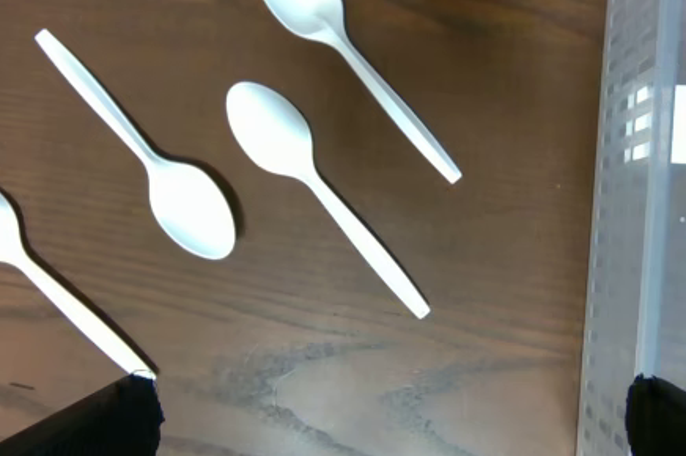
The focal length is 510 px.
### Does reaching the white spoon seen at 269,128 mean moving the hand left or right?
left

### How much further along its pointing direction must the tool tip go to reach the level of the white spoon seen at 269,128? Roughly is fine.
about 0.21 m

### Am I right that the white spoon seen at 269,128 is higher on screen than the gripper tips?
yes

